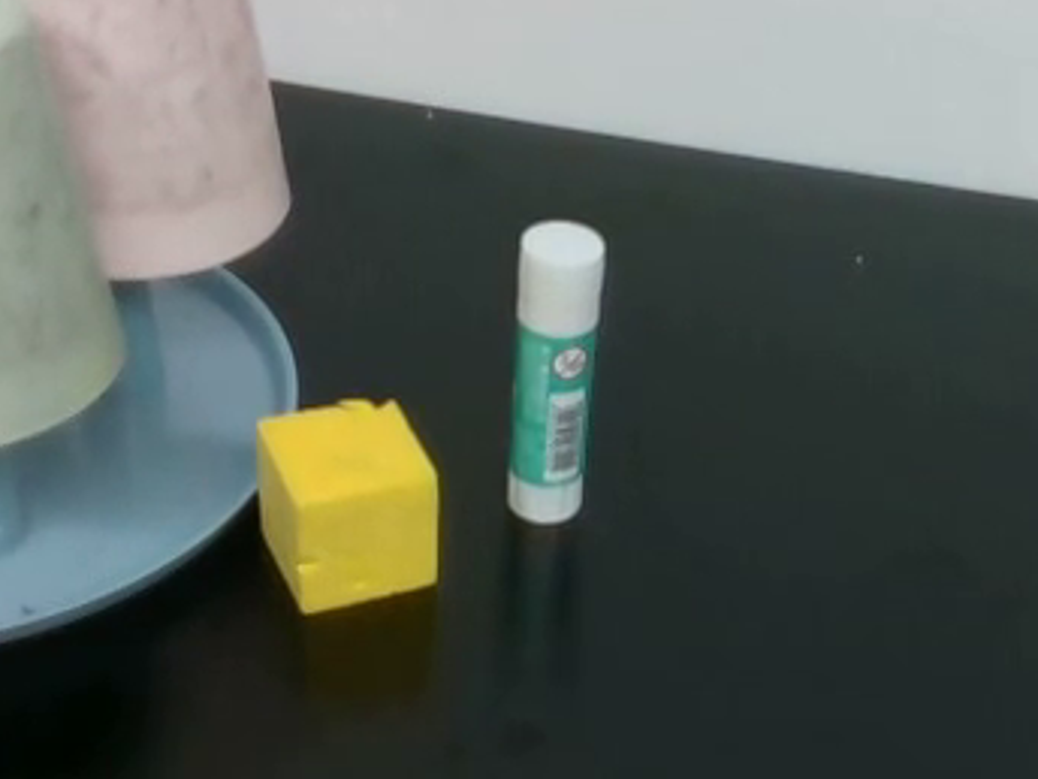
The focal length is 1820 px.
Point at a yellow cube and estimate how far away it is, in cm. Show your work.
Location: (348, 484)
Endpoints: (329, 408), (371, 600)
Span in the image = sqrt((371 - 329)^2 + (600 - 408)^2) = 197 px
True span ≈ 4.1 cm
Distance = focal length * true span / span in the image = 1820 * 4.1 / 197 = 37.9 cm
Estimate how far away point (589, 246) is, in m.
0.39
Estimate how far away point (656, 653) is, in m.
0.39
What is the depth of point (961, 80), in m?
0.54
